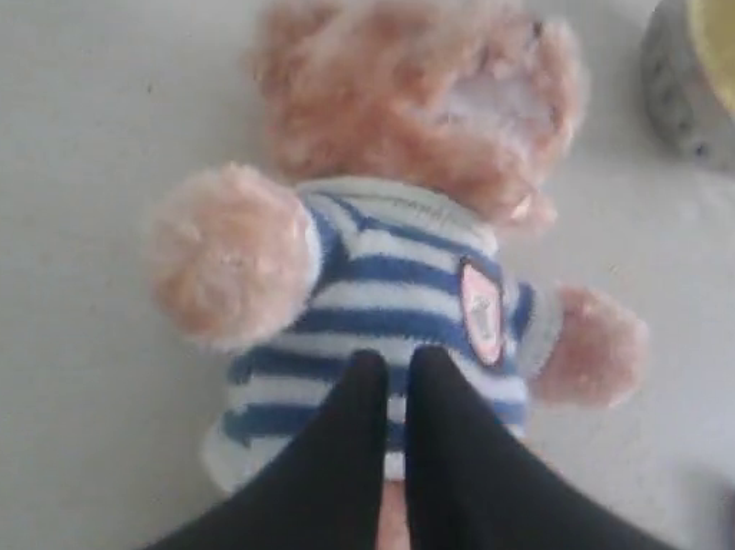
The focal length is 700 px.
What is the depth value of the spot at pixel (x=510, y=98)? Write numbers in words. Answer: twenty-six centimetres
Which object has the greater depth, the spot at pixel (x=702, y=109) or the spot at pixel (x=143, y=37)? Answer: the spot at pixel (x=702, y=109)
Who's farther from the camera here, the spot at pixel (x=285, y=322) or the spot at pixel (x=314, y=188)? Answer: the spot at pixel (x=314, y=188)
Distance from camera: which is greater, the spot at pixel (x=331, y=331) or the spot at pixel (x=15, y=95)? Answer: the spot at pixel (x=15, y=95)
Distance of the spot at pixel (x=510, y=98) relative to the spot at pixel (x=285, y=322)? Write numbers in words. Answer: twelve centimetres
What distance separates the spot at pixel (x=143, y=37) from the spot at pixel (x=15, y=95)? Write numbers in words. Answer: six centimetres
